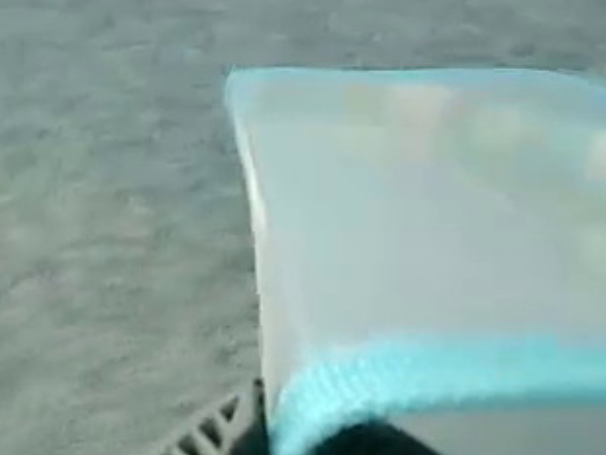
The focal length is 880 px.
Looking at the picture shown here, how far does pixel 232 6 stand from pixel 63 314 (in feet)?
0.447

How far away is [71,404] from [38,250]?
5.4 cm

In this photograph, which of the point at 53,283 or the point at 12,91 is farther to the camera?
the point at 12,91

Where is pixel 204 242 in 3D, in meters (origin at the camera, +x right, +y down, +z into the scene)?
(-0.028, 0.004, 0.258)

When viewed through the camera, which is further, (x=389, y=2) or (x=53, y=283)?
(x=389, y=2)

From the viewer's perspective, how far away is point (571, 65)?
0.293m

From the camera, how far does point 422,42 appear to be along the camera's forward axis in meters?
0.306

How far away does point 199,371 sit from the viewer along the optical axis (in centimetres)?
23.1

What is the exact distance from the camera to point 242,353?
0.233 metres

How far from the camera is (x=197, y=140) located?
11.21 inches

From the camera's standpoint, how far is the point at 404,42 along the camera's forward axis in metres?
0.307

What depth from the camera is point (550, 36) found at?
30.3cm

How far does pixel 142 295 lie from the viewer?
9.77 inches

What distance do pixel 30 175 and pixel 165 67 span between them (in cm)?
6.0

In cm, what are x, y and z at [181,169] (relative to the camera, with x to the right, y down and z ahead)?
(-3.7, -1.8, 27.7)

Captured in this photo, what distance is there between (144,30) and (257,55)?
4.4 cm

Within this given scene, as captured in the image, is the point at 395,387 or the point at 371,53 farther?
the point at 371,53
